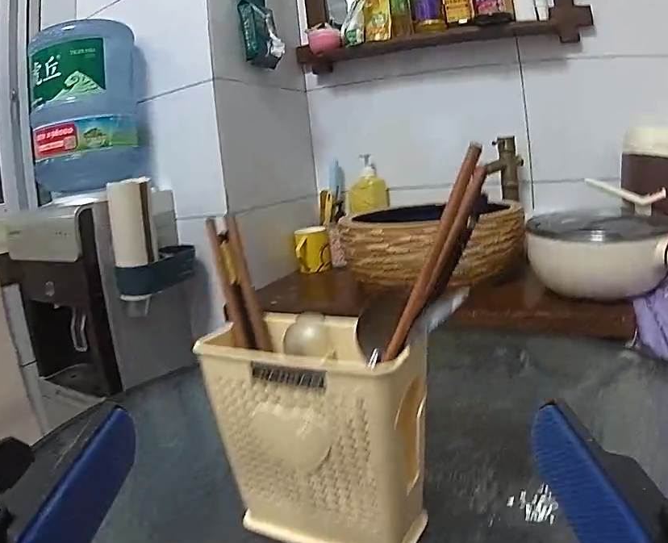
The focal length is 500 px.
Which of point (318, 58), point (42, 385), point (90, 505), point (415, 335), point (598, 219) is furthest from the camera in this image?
point (318, 58)

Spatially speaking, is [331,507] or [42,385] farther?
[42,385]

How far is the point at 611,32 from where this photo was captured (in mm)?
962

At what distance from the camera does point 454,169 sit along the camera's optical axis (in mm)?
1225

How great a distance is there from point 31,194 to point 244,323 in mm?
1084

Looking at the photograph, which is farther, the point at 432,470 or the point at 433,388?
the point at 433,388

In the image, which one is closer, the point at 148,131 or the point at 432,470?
the point at 432,470

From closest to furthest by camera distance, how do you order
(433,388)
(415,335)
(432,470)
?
(415,335), (432,470), (433,388)

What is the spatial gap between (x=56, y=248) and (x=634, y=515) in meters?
1.060

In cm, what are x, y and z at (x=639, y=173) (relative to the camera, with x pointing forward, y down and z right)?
(84.4, -19.1, 61.0)

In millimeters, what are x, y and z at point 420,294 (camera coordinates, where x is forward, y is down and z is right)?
(291, 13, 51)

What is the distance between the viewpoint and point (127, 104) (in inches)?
39.61

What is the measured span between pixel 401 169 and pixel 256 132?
0.392 m

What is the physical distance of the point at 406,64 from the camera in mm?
1211

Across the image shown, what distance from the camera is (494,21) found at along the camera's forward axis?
98.8 cm

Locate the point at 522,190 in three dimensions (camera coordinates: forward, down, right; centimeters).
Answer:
(116.0, -20.0, 46.7)

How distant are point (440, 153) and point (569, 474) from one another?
3.968 feet

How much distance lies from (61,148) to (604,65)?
4.130ft

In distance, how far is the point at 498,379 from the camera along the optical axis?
0.566m

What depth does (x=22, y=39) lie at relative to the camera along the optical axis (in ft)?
3.386

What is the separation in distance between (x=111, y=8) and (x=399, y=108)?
824mm

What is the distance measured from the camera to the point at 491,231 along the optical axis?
86.4 cm

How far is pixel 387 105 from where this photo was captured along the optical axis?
1261mm
